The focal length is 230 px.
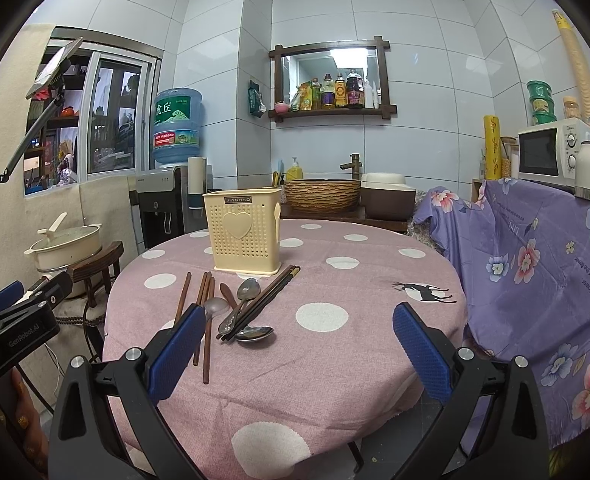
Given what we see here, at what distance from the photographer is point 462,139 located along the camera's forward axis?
102.5cm

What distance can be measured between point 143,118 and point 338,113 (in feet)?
3.738

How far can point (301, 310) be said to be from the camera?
0.320 metres

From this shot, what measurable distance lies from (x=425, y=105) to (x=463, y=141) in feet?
1.045

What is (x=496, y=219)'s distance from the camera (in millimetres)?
752

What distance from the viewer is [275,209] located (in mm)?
422

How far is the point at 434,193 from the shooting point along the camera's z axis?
0.843m

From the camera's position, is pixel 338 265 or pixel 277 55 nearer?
pixel 338 265

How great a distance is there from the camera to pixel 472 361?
54mm

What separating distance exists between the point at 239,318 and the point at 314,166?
1.239 m

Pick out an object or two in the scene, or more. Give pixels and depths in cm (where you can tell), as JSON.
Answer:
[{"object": "sink basin", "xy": [323, 192], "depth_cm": 97.5}, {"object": "microwave", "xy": [551, 152]}, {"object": "cream cooking pot", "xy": [67, 243]}, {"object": "pink polka-dot table", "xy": [335, 289], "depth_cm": 37.7}, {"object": "cream perforated utensil holder", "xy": [245, 232], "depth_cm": 42.0}, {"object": "purple floral cloth", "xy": [525, 277]}]

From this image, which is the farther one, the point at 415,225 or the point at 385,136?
the point at 385,136

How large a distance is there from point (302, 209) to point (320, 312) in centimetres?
78.7

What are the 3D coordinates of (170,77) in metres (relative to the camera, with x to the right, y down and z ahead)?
(-0.796, -1.026, 1.046)

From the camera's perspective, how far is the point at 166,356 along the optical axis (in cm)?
6.7

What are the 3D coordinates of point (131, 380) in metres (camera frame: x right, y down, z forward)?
(-0.051, 0.044, 0.049)

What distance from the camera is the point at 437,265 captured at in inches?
17.40

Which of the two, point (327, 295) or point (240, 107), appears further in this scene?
point (240, 107)
